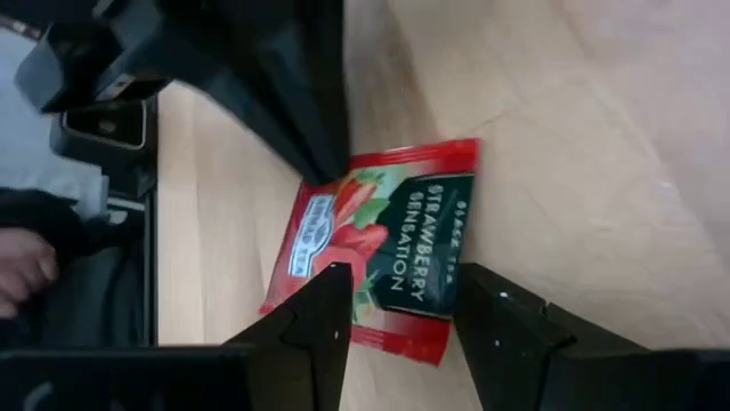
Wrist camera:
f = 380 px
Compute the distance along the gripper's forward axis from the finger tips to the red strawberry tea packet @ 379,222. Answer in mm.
10
